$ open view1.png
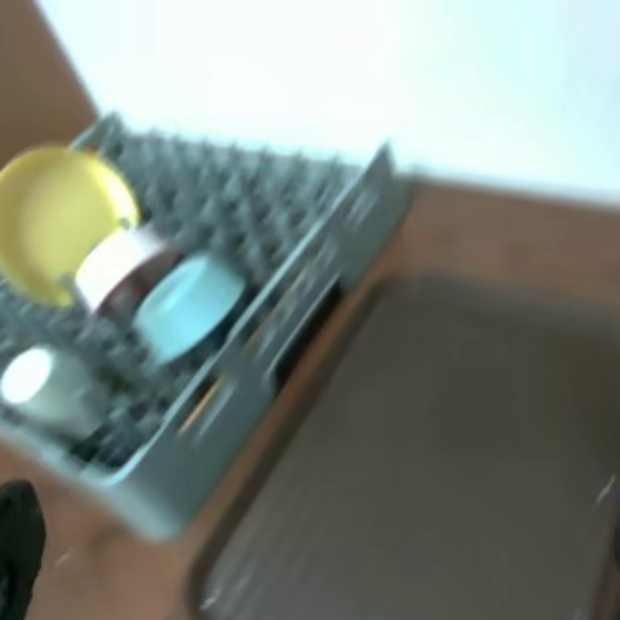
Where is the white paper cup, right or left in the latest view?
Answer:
left
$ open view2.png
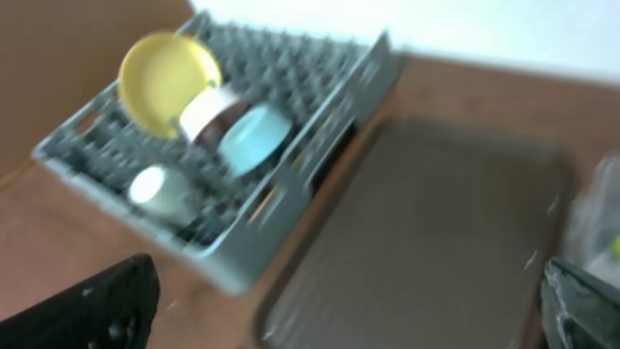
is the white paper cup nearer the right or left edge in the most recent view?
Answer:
left
